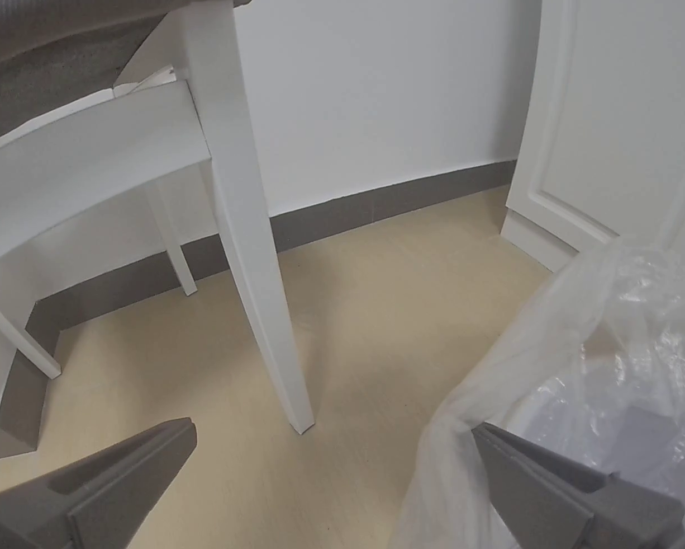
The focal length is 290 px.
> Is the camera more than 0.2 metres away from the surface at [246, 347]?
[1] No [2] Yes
[2] Yes
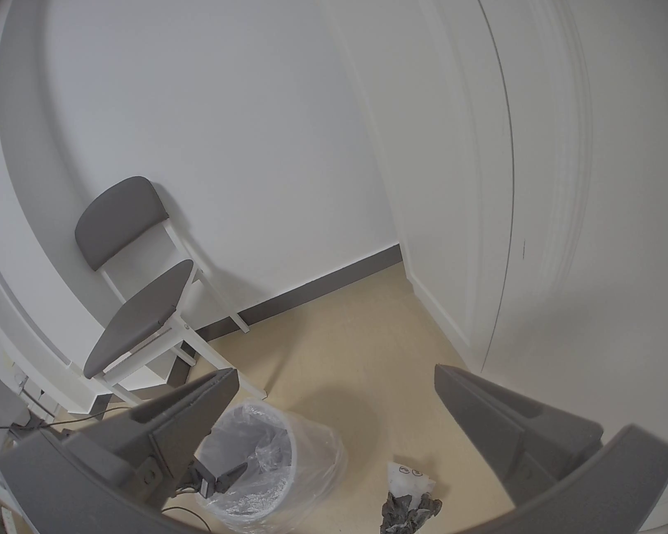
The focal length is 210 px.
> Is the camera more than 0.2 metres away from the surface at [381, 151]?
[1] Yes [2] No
[1] Yes
